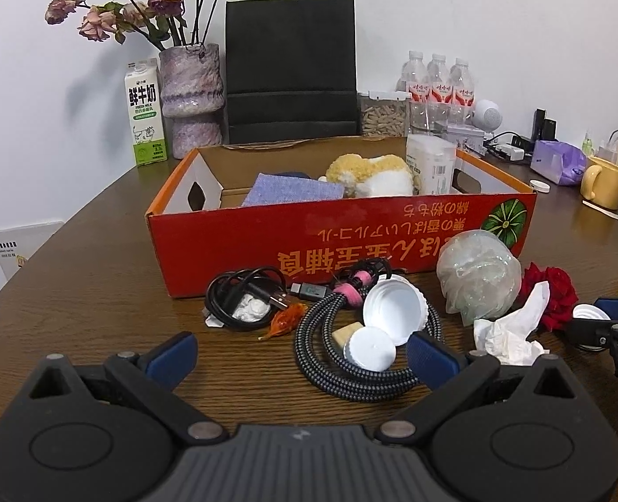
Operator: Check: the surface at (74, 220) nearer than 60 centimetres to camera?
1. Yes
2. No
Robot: 1
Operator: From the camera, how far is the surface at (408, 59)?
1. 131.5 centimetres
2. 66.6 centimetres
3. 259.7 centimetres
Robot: 2
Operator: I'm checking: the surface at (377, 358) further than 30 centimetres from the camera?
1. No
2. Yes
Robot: 1
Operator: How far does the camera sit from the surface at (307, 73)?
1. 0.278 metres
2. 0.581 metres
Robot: 2
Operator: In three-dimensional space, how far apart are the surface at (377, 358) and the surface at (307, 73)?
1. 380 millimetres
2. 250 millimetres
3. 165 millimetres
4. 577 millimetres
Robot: 4
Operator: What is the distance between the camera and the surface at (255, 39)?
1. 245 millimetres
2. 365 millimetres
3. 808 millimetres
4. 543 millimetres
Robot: 4
